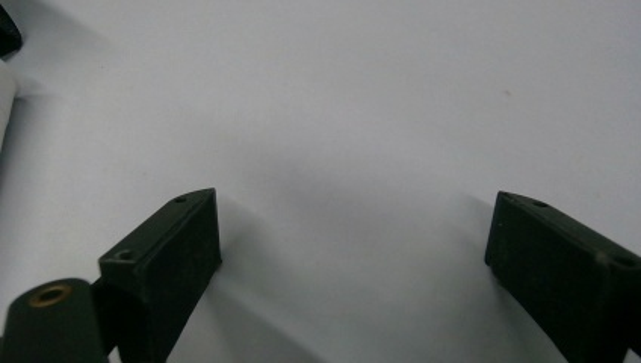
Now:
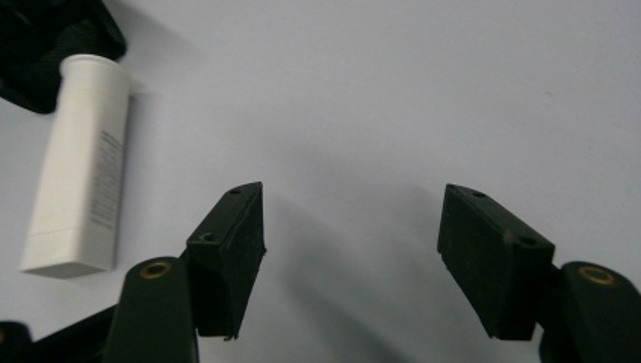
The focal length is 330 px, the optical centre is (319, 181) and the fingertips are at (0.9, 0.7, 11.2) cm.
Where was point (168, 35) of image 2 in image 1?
[77, 29]
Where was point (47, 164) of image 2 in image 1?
out of view
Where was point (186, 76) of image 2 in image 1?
[95, 75]
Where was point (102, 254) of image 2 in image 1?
out of view
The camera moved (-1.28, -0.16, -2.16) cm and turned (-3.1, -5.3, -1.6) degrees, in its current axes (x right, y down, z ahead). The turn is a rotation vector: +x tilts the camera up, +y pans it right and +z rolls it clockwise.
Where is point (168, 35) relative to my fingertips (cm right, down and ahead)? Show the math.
Match in image 1: (77, 29)
Lens distortion: small
Corrected for the turn = (77, 29) rotated by (3.1, 5.3, 1.6) degrees = (120, 11)
Shift in x = 120 - 168 = -48 px
Pixels from centre = 120 - 319 = -199 px
Depth = (focal length * move right - pixels from centre * move ahead) / shift = (330 * (-1.28) - (-199) * (-2.16)) / (-48) = (-422.4 - 429.84) / (-48) = -852.24 / (-48) = 17.8 cm
Right of the camera = (x - centre x) * depth / focal length = (168 - 319) * 17.8 / 330 = -8.1 cm
Down from the camera = (y - centre y) * depth / focal length = (35 - 181) * 17.8 / 330 = -7.9 cm
Offset = (right, down, depth) - fingertips = (-8.1, -7.9, 17.8) - (0.9, 0.7, 11.2) = (-9.0, -8.6, 6.6) cm
Between the fingers? no
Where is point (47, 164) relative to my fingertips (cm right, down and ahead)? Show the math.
Match in image 1: out of view, so can't triangulate
Depth ≈ 12.2 cm
Right of the camera = (x - centre x) * depth / focal length = (47 - 319) * 12.2 / 330 = -10.1 cm
Down from the camera = (y - centre y) * depth / focal length = (164 - 181) * 12.2 / 330 = -0.6 cm
Offset = (right, down, depth) - fingertips = (-10.1, -0.6, 12.2) - (0.9, 0.7, 11.2) = (-11.0, -1.3, 1.0) cm
Between the fingers? no
